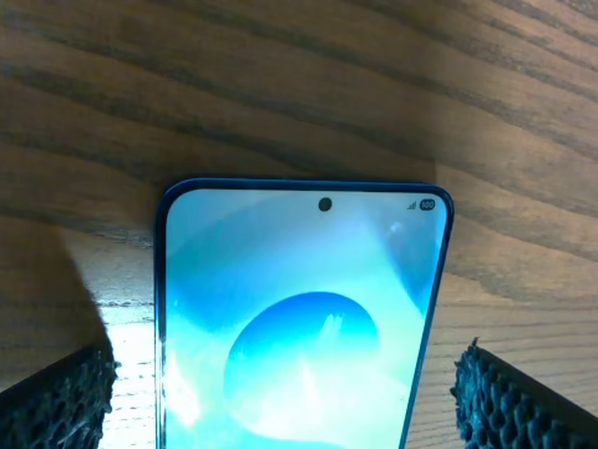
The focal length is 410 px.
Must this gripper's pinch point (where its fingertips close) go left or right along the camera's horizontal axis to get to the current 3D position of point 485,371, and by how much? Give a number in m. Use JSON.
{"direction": "right", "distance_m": 0.042}

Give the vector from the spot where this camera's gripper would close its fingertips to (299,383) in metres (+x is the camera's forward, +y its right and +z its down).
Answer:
(0.012, 0.004, 0.008)

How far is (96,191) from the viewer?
8.3 cm

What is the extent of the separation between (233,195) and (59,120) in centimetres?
3.7

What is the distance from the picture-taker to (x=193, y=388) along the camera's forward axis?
0.317 feet

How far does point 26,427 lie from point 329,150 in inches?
3.22

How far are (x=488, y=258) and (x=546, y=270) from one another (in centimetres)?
2.9

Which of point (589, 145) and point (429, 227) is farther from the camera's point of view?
point (589, 145)

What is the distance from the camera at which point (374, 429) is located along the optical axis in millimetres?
122

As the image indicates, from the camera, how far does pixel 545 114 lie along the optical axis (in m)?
0.122

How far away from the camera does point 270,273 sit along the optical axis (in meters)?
0.095

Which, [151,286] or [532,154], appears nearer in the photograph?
[151,286]

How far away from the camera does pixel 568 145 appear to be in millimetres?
130

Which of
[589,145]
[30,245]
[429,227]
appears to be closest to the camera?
[30,245]

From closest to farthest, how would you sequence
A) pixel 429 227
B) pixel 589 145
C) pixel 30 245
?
pixel 30 245 < pixel 429 227 < pixel 589 145

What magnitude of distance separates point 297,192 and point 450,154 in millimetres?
50

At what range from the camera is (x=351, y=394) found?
4.51 inches

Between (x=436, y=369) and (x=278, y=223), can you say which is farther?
(x=436, y=369)

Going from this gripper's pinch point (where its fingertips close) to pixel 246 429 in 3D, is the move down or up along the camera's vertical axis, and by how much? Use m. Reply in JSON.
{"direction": "down", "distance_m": 0.020}

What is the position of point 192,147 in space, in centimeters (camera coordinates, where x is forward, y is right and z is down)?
(8.8, -2.3, -1.7)

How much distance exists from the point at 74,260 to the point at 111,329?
1.9cm

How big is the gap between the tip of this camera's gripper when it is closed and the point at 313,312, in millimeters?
16

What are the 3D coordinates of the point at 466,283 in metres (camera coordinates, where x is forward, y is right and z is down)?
(0.131, 0.054, 0.019)

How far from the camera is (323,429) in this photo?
11.5 cm

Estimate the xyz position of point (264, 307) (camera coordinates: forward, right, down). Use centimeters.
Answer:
(9.7, -0.8, 2.0)

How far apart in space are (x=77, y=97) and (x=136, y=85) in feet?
0.037

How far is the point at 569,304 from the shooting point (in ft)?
0.508
